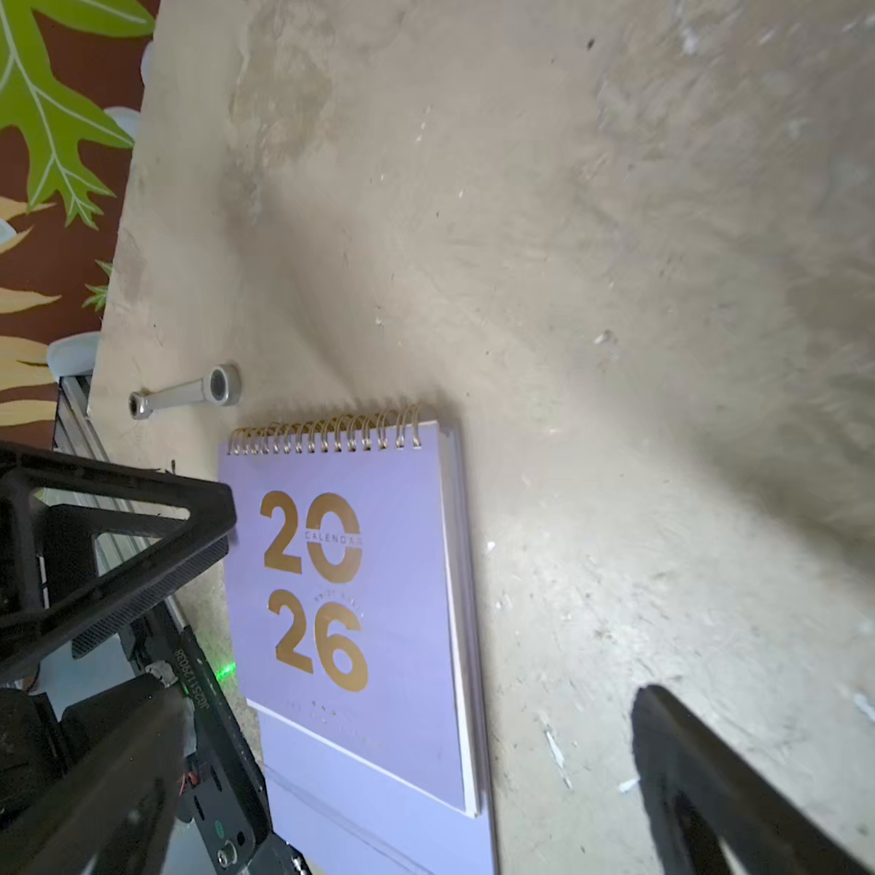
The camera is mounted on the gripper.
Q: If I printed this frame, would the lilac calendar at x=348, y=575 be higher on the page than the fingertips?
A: Yes
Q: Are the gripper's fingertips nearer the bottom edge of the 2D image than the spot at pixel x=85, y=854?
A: No
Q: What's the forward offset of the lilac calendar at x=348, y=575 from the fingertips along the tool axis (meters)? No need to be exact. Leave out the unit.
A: 0.10
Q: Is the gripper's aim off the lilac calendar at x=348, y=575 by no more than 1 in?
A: No
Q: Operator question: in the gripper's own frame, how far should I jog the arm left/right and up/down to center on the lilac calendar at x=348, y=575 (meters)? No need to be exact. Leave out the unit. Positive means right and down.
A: (-0.03, 0.05)
